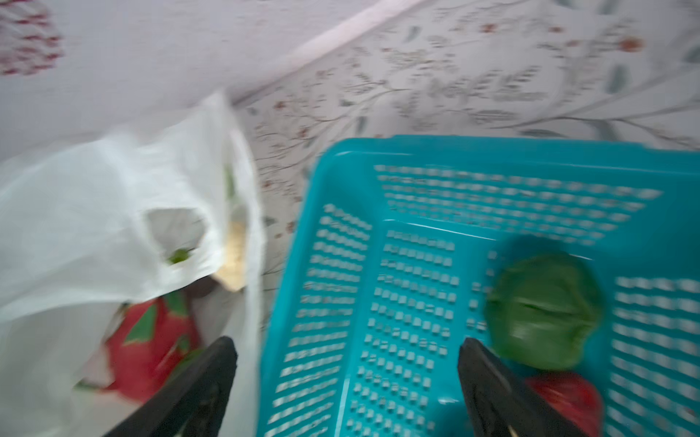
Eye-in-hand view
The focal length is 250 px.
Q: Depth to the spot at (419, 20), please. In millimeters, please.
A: I'd say 328 mm.
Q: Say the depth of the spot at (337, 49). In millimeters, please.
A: Estimated at 378 mm.
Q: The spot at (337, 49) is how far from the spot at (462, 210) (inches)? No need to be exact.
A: I'd say 12 in.
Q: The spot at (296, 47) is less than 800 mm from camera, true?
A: Yep
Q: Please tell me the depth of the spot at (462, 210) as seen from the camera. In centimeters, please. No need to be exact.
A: 22 cm.
